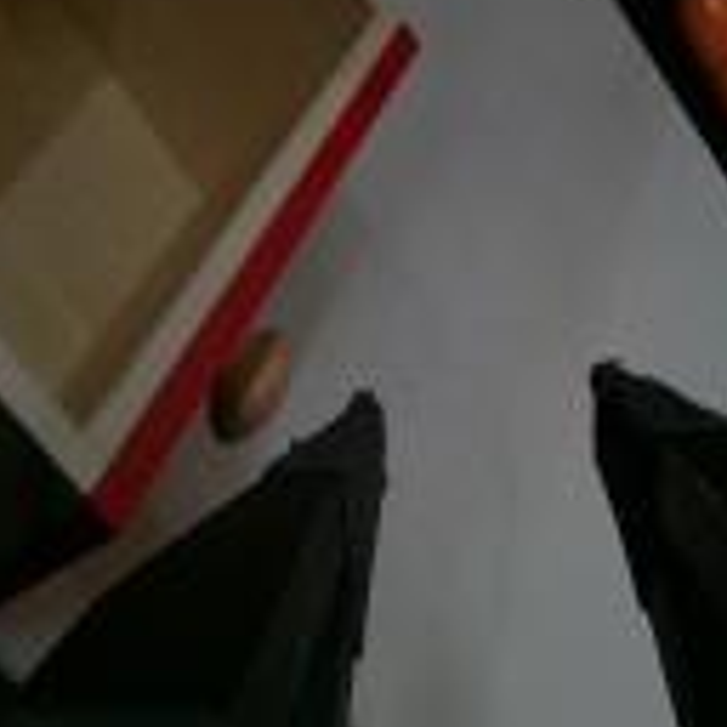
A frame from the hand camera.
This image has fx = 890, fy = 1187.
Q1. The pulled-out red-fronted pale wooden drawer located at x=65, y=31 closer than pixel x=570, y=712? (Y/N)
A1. Y

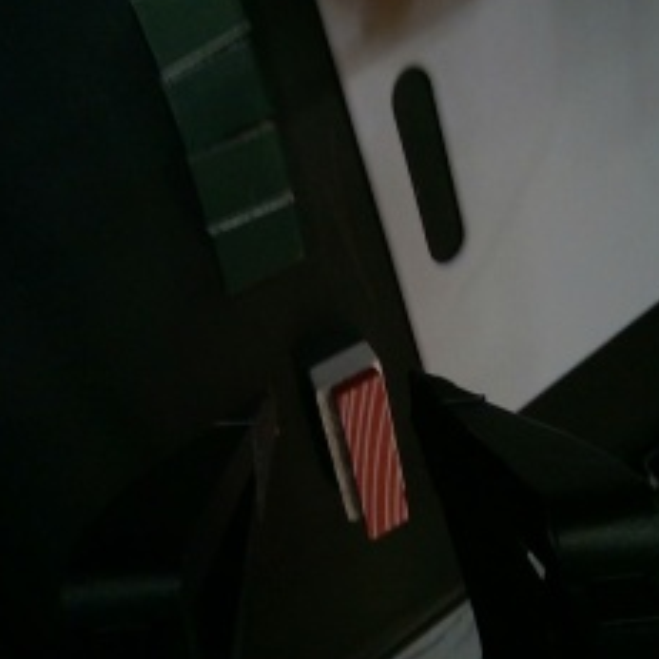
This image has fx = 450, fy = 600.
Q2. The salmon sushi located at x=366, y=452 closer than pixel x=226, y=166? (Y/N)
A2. N

